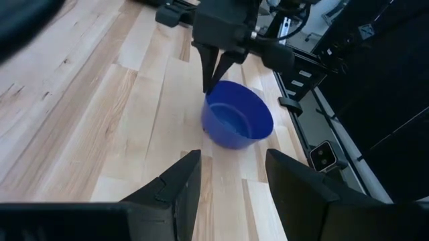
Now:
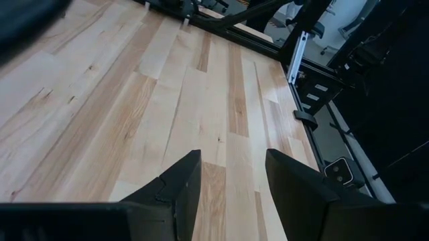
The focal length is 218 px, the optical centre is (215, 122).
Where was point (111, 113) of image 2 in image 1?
[90, 108]
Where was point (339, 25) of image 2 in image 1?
[322, 11]
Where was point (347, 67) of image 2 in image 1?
[330, 53]
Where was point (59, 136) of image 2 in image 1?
[34, 135]
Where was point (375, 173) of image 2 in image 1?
[359, 154]
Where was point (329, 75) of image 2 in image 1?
[313, 61]
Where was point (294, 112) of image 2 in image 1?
[279, 98]
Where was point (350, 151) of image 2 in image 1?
[336, 135]
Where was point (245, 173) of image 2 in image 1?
[231, 162]
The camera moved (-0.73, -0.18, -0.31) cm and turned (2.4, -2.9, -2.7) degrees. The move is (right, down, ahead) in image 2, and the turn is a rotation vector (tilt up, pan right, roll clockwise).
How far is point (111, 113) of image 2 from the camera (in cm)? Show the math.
In image 1: (90, 108)
Lens distortion: small
Corrected for the turn = (90, 108) rotated by (-2.4, 2.9, 2.7) degrees = (105, 112)
Shift in x = 105 - 111 = -6 px, too small to triangulate
Estimated depth ~ 30.3 cm
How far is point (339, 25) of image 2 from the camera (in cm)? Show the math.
In image 1: (322, 11)
Lens distortion: small
Corrected for the turn = (322, 11) rotated by (-2.4, 2.9, 2.7) degrees = (339, 25)
Shift in x = 339 - 339 = 0 px, too small to triangulate
Estimated depth ~ 383.9 cm
